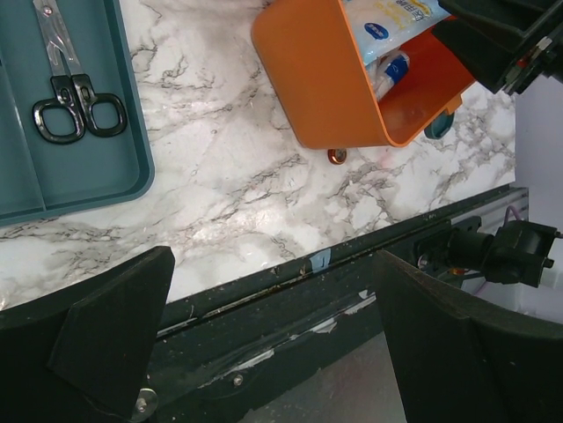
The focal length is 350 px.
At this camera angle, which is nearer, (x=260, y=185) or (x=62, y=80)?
(x=62, y=80)

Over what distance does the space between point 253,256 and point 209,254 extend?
5.0 cm

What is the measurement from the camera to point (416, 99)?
377mm

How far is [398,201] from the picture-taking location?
0.499 meters

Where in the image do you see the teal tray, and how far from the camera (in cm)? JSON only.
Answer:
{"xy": [80, 176], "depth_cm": 26.5}

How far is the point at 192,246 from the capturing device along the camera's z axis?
32.6 centimetres

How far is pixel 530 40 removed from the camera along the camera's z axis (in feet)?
0.851

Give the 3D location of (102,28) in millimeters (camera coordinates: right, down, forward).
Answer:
(-140, -144, 263)

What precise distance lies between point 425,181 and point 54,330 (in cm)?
53.9

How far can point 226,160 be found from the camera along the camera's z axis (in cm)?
33.8

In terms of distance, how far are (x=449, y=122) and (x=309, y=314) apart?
0.881 ft

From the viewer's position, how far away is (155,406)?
314mm

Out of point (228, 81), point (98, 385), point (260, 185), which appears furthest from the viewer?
point (260, 185)

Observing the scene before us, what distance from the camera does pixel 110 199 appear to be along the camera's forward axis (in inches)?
10.32

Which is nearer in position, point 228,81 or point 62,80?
point 62,80

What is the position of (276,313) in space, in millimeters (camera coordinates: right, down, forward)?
(-8, 111, 392)

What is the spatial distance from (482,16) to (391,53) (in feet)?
0.523

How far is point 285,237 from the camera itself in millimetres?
388
